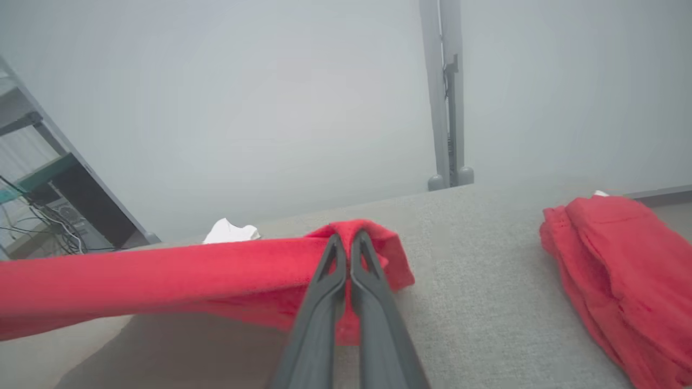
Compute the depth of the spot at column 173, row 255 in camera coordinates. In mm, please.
approximately 126 mm
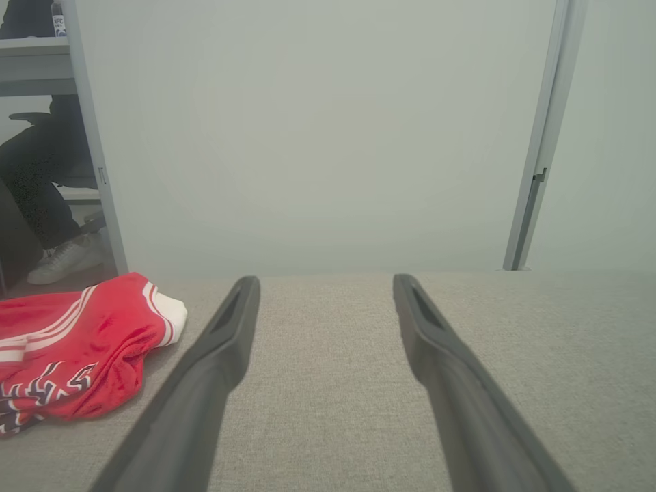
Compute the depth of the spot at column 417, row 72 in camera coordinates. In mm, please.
approximately 707 mm
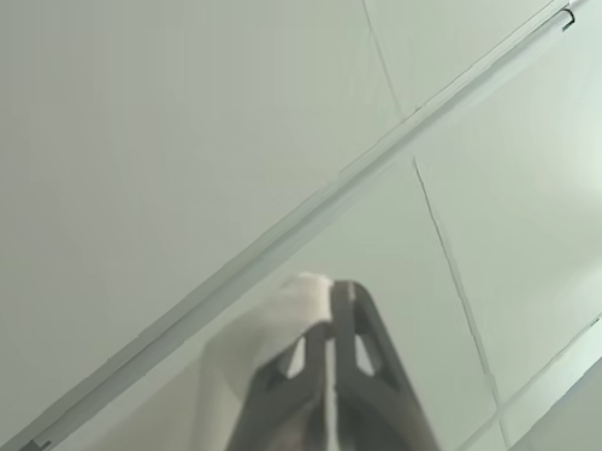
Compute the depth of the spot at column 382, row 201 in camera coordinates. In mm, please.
approximately 975 mm
